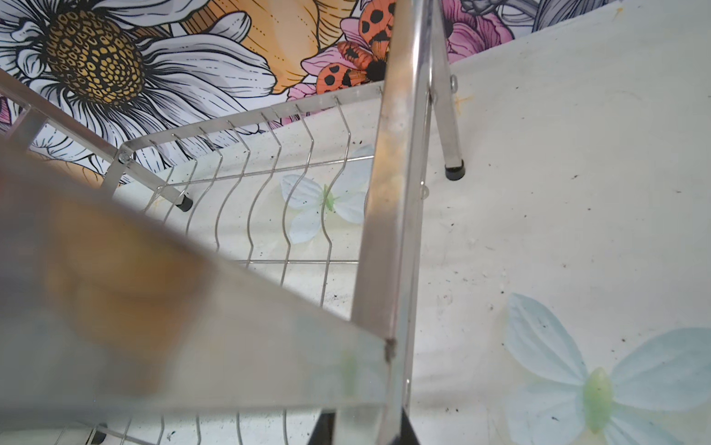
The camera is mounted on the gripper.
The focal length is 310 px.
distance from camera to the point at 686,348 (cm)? 15.9
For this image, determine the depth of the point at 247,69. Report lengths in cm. 33.4
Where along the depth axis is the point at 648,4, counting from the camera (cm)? 26.6
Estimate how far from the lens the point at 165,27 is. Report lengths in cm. 29.7
